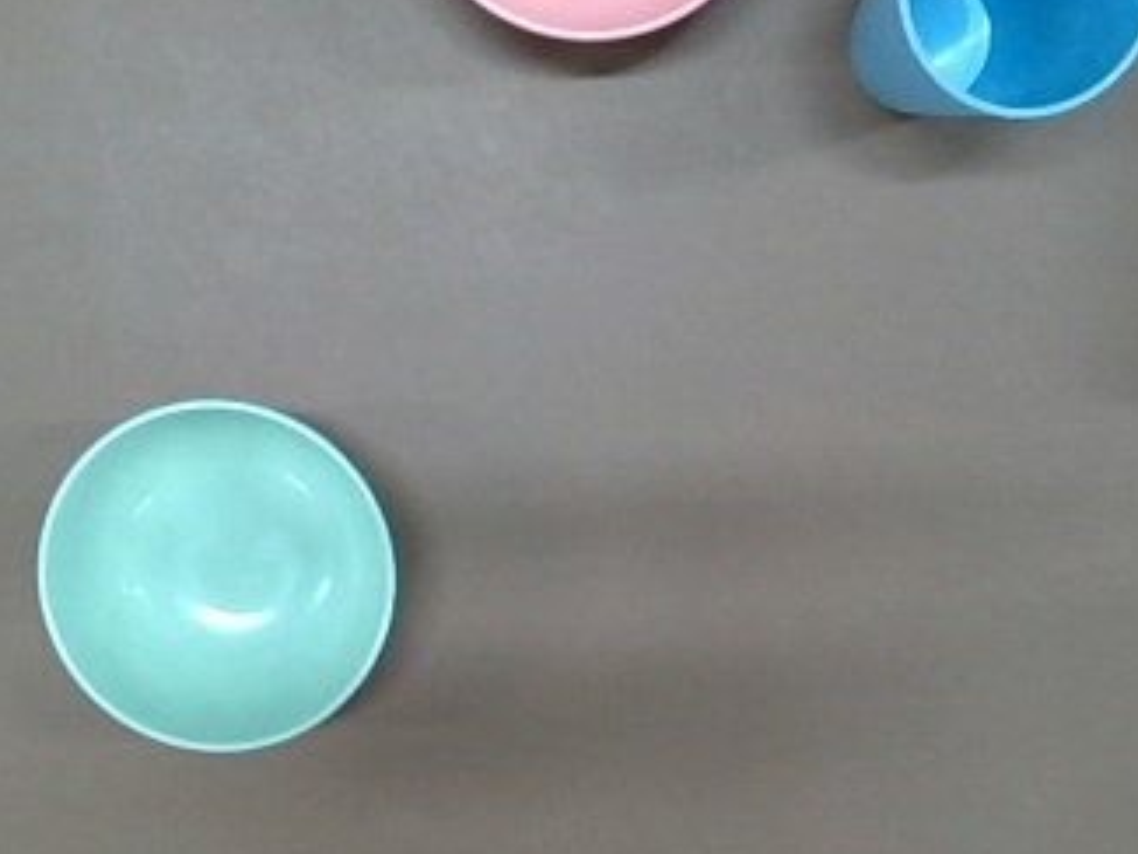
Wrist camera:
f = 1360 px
> What's the camera depth reading for the green bowl? Tell me briefly.
The green bowl sits about 22.0 in away.
> the green bowl, width
Tell me briefly.
Maybe 5.4 in.
